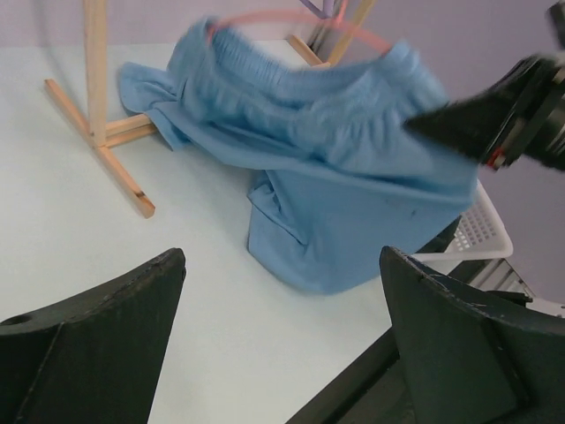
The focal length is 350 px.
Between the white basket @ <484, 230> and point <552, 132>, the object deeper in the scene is the white basket @ <484, 230>.
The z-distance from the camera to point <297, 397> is 454 millimetres.
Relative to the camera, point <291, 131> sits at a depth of 445 millimetres.
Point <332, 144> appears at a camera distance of 417 millimetres.
